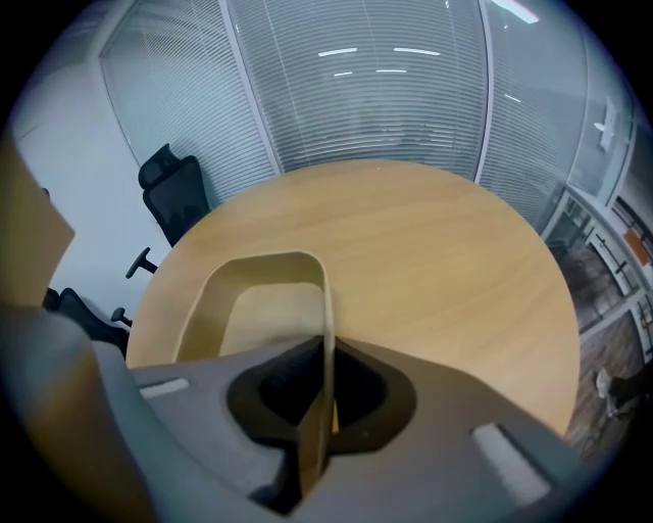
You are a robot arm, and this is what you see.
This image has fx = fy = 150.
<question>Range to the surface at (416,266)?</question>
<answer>18.2 cm</answer>
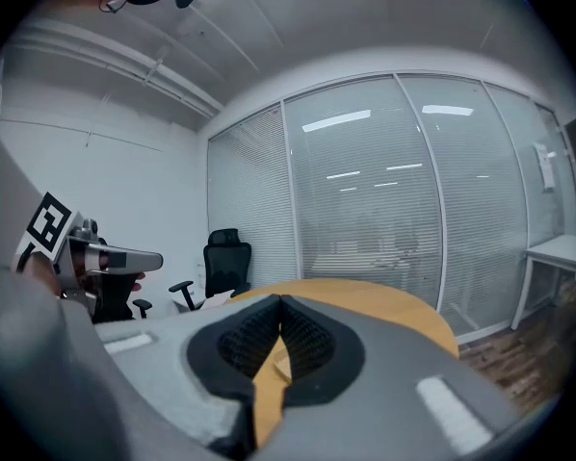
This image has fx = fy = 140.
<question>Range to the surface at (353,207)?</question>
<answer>99.3 cm</answer>
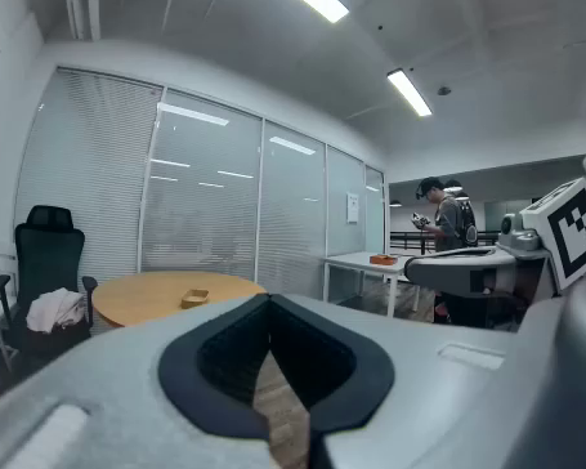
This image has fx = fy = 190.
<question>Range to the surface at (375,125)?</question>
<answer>385.1 cm</answer>
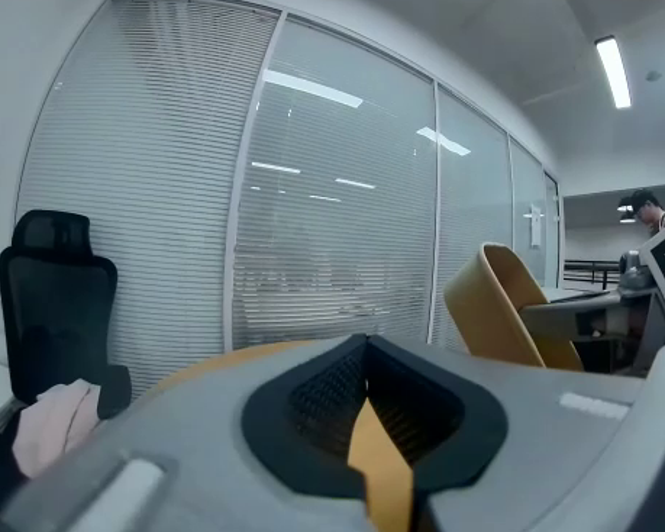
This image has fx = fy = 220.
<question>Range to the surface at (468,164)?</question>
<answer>131.1 cm</answer>
